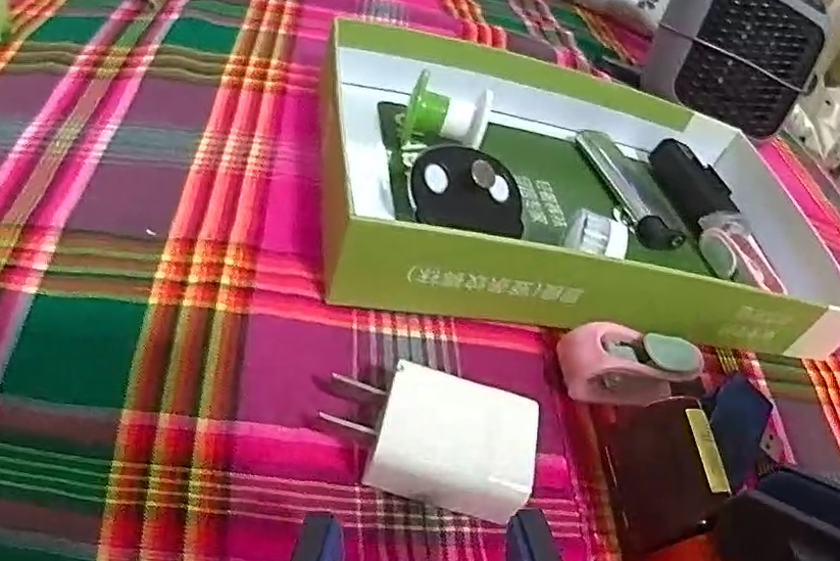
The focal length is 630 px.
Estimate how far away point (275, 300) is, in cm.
18.4
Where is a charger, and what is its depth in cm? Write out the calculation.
Location: (457, 445)
Opposite edges: (411, 499), (449, 374)
Apparent size = sqrt((449 - 411)^2 + (499 - 374)^2) = 131 px
Real size ≈ 3.3 cm
Distance = focal length * real size / apparent size = 630 * 3.3 / 131 = 15.9 cm
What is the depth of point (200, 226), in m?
0.193
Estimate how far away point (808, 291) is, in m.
0.269
